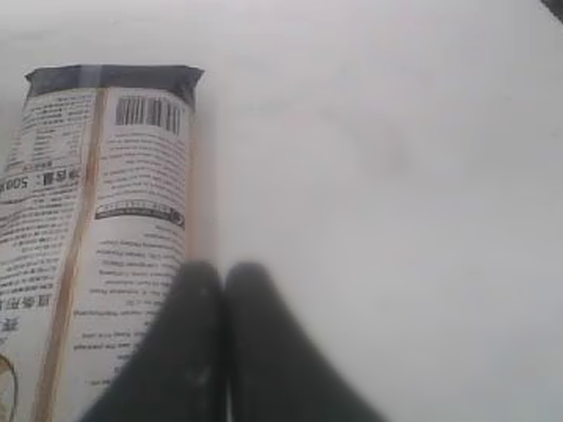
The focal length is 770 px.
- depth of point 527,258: 346 millimeters
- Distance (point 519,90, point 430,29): 76 millimeters
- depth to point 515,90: 438 millimeters
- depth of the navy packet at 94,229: 302 millimeters
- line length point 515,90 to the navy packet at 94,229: 254 millimeters
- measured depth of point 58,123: 344 millimeters
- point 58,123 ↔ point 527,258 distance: 212 millimeters
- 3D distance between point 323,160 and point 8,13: 252 millimeters
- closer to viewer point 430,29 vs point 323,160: Point 323,160
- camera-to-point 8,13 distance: 495 millimeters
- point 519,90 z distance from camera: 438 millimeters
